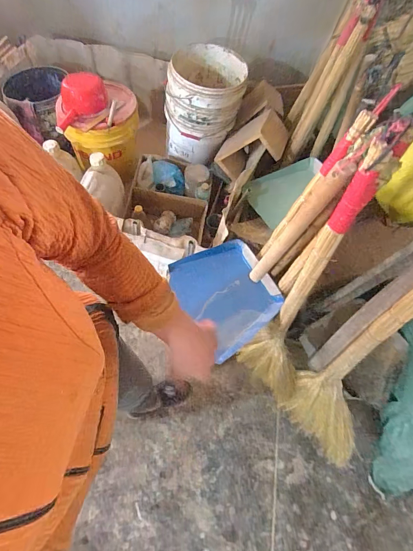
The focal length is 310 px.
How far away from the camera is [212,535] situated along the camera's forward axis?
1143 millimetres

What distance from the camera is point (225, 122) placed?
120.5 centimetres

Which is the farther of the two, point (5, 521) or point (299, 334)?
point (299, 334)

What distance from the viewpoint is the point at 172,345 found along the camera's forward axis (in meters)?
0.482

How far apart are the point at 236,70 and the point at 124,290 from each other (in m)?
1.224

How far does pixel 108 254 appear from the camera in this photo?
0.366m

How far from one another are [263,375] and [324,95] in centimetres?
103.8

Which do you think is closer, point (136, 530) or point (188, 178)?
point (136, 530)

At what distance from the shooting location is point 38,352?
191 mm

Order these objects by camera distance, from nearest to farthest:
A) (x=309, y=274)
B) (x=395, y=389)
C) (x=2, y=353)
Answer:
1. (x=2, y=353)
2. (x=309, y=274)
3. (x=395, y=389)

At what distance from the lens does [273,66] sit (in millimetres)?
1477

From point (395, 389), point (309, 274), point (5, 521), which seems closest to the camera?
point (5, 521)

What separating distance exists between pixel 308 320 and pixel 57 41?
5.572ft

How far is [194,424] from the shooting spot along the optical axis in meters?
1.266

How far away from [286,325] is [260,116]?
0.882 metres

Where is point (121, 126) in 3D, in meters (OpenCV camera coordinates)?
(-0.332, -0.587, 1.114)

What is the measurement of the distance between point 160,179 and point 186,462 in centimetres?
106.5

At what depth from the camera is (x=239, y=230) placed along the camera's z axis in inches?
46.02

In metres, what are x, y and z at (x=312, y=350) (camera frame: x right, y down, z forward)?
(0.321, 0.210, 1.064)

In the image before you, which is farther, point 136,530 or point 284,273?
point 136,530

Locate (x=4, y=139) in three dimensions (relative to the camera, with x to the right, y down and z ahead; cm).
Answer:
(-12.6, -8.6, 17.4)

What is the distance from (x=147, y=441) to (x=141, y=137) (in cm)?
141.2

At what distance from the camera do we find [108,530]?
110.3cm
